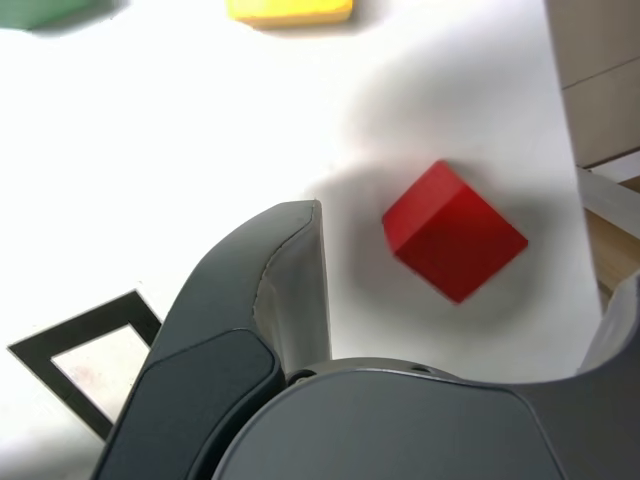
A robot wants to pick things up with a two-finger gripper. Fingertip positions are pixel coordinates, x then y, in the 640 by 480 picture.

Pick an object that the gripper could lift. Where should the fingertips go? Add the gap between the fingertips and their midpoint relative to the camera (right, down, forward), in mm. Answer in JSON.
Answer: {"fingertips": [[414, 294], [473, 132]], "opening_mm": 84, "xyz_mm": [59, -9, 184]}

